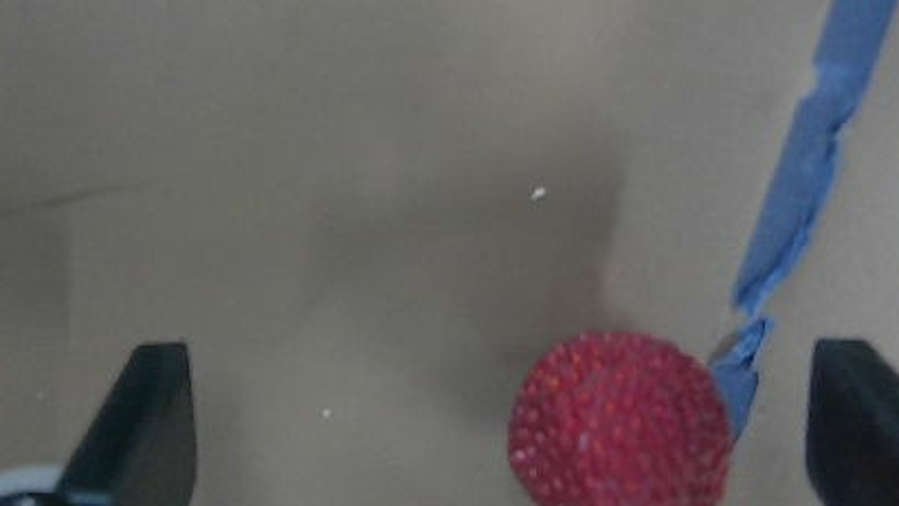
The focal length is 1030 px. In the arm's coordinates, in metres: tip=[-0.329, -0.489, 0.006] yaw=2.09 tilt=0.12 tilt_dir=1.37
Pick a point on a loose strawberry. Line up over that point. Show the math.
Loose strawberry: at (623, 441)
Spot straight below the gripper: (495, 369)
Gap right in the image ≈ 0.015 m
Gap up in the image ≈ -0.002 m
Image right, in the arm's axes = (cos(yaw), sin(yaw)) = (cos(2.09), sin(2.09)) = (-0.496, 0.868)
Image up, in the arm's axes = (-sin(yaw), cos(yaw)) = (-0.868, -0.496)
Move = gap right × image right + gap up × image up = 0.015 × (-0.496, 0.868) + (-0.002) × (-0.868, -0.496) = (-0.006, 0.014) m
New position = tip + move = (-0.329, -0.489) + (-0.006, 0.014) = (-0.335, -0.475) m
Length of the move = √((-0.006)² + 0.014²) = 0.015 m
Already lined up (within 0.02 m)? 0.015 < 0.02, so yes
